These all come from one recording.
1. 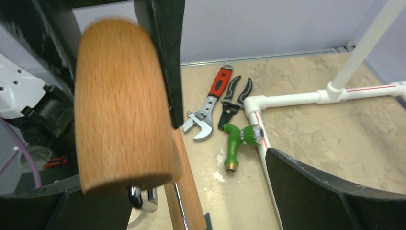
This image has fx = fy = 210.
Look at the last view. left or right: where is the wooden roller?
Left.
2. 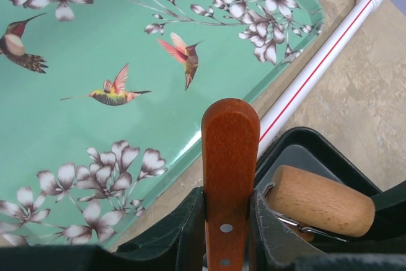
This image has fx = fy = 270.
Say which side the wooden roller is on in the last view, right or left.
Right.
